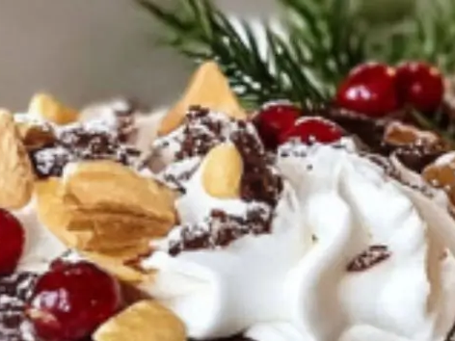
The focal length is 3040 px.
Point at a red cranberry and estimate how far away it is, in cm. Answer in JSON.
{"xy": [73, 301], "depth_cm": 39.7}
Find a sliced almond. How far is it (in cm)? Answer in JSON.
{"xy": [105, 210], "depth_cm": 40.9}
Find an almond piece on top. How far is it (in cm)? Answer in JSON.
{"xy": [119, 191], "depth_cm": 40.9}
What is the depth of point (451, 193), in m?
0.431
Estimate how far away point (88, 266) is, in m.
0.400
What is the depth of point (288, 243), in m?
0.405
